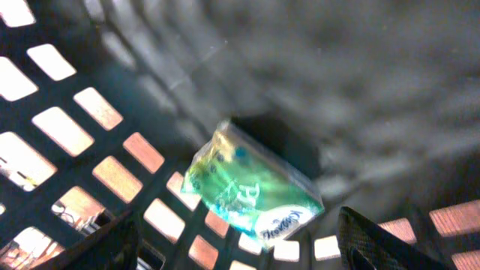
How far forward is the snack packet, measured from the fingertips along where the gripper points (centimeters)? 3.4
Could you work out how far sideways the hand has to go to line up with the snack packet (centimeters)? 0.7 to the right
